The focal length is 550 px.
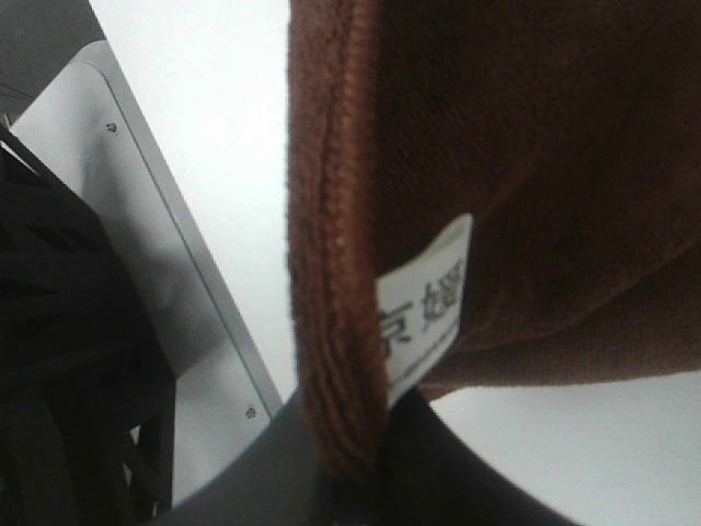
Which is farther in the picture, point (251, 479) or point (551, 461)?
point (551, 461)

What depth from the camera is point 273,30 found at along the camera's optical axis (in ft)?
0.63

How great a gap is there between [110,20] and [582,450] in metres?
0.23

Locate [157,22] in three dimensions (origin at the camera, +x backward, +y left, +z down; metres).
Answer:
(-0.209, 0.073, -0.084)

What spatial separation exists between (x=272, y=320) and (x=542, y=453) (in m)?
0.10

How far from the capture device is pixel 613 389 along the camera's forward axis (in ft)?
0.56

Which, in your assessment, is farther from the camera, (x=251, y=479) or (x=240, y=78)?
(x=240, y=78)

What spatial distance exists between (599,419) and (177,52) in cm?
19.5

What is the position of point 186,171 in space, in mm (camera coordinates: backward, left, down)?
(-214, 64, -28)

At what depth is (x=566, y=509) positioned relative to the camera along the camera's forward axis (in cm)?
17.9

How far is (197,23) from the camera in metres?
0.20

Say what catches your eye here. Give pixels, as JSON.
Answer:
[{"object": "white care label", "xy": [421, 312]}]

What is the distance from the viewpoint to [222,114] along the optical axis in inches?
8.08

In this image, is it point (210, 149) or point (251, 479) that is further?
point (210, 149)

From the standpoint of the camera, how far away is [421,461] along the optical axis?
7.5 centimetres

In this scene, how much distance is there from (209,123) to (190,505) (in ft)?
0.55

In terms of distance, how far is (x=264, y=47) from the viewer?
19.5 cm

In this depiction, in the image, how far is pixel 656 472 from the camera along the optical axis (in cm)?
16.8
